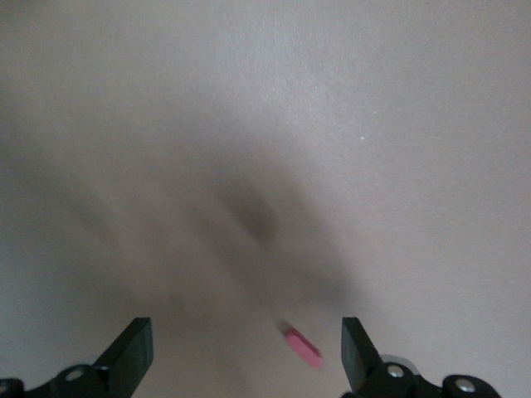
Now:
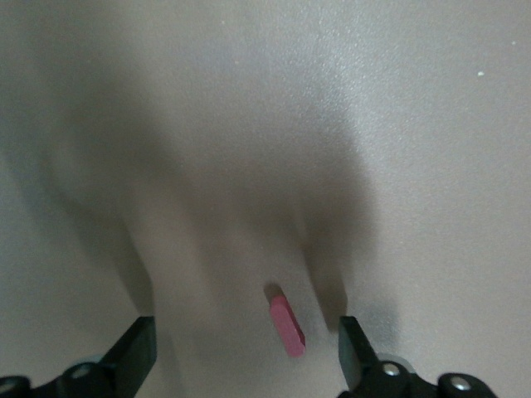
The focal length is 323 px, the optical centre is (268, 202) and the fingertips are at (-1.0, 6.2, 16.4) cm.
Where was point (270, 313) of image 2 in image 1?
[288, 344]
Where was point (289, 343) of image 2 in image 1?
[308, 359]
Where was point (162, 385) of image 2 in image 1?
out of view
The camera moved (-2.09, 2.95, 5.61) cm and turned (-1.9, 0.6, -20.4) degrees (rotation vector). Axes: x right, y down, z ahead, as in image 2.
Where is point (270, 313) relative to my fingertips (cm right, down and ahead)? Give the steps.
In image 1: (288, 344)
Lens distortion: small
Without the rotation = (288, 344) rotated by (1.9, -0.6, 20.4) degrees = (236, 329)
Parallax in x = 236 - 270 = -34 px
Pixels from centre = 236 - 268 = -32 px
Depth = (focal length * move right - pixels from centre * move ahead) / parallax = (323 * (-2.09) - (-32) * 5.61) / (-34) = (-675.07 - (-179.52)) / (-34) = -495.55 / (-34) = 14.6 cm
Right of the camera = (x - centre x) * depth / focal length = (270 - 268) * 14.6 / 323 = 0.1 cm
Down from the camera = (y - centre y) * depth / focal length = (313 - 202) * 14.6 / 323 = 5.0 cm
Offset = (right, down, depth) - fingertips = (0.1, 5.0, 14.6) - (-1.0, 6.2, 16.4) = (1.1, -1.2, -1.8) cm
If I closed now, would that point be between the fingertips? maybe
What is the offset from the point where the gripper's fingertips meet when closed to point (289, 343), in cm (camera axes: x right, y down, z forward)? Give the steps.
In image 1: (308, 359)
Lens distortion: small
Without the rotation = (308, 359) rotated by (1.9, -0.6, 20.4) degrees = (250, 350)
Parallax in x = 250 - 289 = -39 px
Pixels from centre = 250 - 268 = -18 px
Depth = (focal length * move right - pixels from centre * move ahead) / parallax = (323 * (-2.09) - (-18) * 5.61) / (-39) = (-675.07 - (-100.98)) / (-39) = -574.09 / (-39) = 14.7 cm
Right of the camera = (x - centre x) * depth / focal length = (289 - 268) * 14.7 / 323 = 1.0 cm
Down from the camera = (y - centre y) * depth / focal length = (343 - 202) * 14.7 / 323 = 6.4 cm
Offset = (right, down, depth) - fingertips = (1.0, 6.4, 14.7) - (-1.0, 6.2, 16.4) = (2.0, 0.2, -1.7) cm
If I closed now, would that point be between the fingertips? maybe
